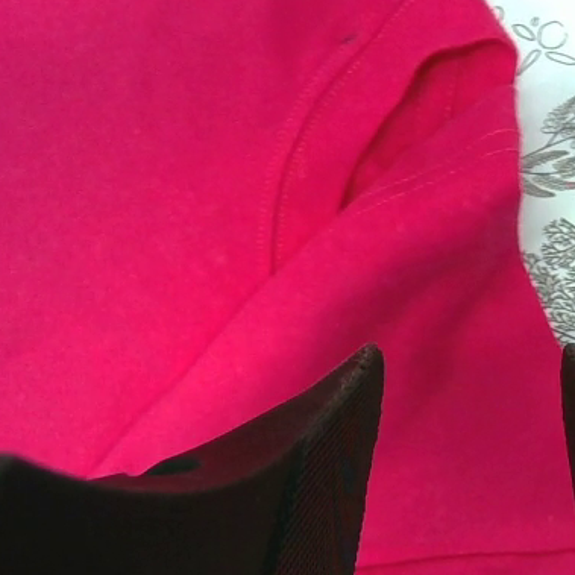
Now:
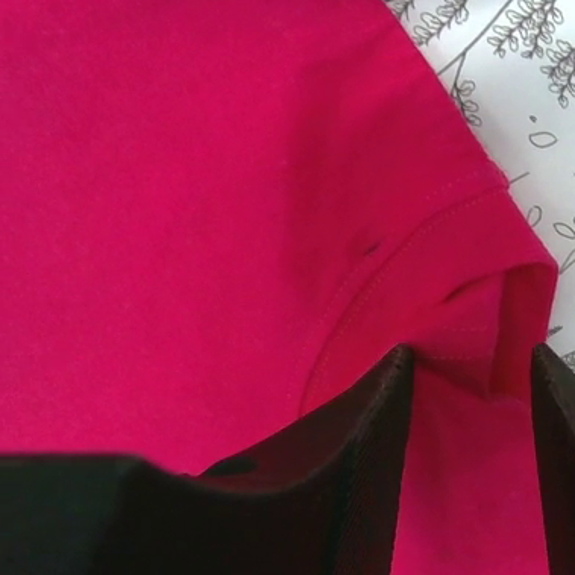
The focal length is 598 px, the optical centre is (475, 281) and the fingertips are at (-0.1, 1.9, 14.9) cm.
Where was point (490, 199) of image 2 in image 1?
out of view
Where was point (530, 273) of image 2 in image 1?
[487, 49]
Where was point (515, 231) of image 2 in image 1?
[476, 17]
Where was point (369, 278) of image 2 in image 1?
[346, 64]
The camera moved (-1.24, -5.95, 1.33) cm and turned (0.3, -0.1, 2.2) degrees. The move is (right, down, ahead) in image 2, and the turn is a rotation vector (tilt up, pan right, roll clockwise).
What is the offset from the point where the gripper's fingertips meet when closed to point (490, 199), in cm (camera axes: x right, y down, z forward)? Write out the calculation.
Same point in image 1: out of view, so can't triangulate
Estimated depth ≈ 15.1 cm
Right of the camera = (x − centre x) × depth / focal length = (490 − 475) × 15.1 / 598 = 0.4 cm
Down from the camera = (y − centre y) × depth / focal length = (199 − 281) × 15.1 / 598 = -2.1 cm
From the fingertips = (right, down, depth) − fingertips = (0.4, -2.1, 15.1) − (-0.1, 1.9, 14.9) = (0.5, -4.0, 0.2) cm
Is that point where the fingertips would close? no
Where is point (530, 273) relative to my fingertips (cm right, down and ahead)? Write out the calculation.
Same point in image 1: (487, 49)
Lens distortion: small
Corrected for the turn = (487, 49) rotated by (-0.3, 0.1, -2.2) degrees = (479, 52)
Parallax in y = 52 − 273 = -221 px
Pixels from centre = 52 − 281 = -229 px
Depth = (focal length × move down − pixels from centre × move ahead) / parallax = (598 × (-5.95) − (-229) × 1.33) / (-221) = (-3558.1 − (-304.57)) / (-221) = -3253.53 / (-221) = 14.7 cm
Right of the camera = (x − centre x) × depth / focal length = (530 − 475) × 14.7 / 598 = 1.4 cm
Down from the camera = (y − centre y) × depth / focal length = (273 − 281) × 14.7 / 598 = -0.2 cm
From the fingertips = (right, down, depth) − fingertips = (1.4, -0.2, 14.7) − (-0.1, 1.9, 14.9) = (1.5, -2.1, -0.2) cm
Is that point where the fingertips would close? no
